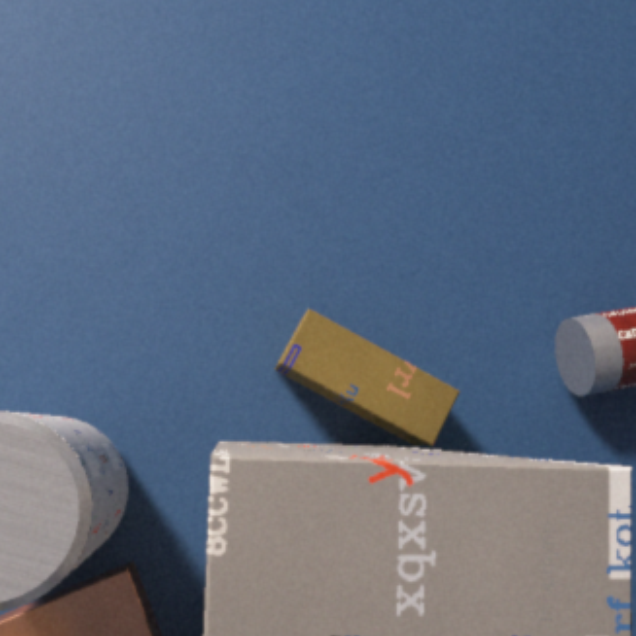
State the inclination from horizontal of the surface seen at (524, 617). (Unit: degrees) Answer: 0
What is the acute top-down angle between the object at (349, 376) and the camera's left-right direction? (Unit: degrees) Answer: 28
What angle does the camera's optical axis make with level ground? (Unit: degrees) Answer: 78
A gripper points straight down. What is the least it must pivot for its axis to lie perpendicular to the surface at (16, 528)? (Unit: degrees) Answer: 0
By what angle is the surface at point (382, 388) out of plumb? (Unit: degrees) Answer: 90
